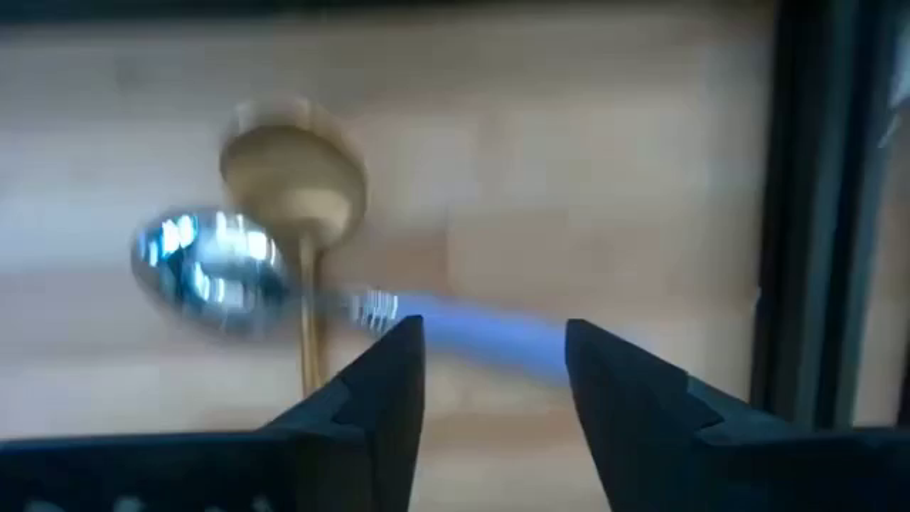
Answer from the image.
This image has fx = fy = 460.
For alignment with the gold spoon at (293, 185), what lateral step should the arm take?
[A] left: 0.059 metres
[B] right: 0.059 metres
[A] left: 0.059 metres
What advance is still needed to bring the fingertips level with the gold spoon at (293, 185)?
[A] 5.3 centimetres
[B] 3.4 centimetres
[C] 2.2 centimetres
[B] 3.4 centimetres
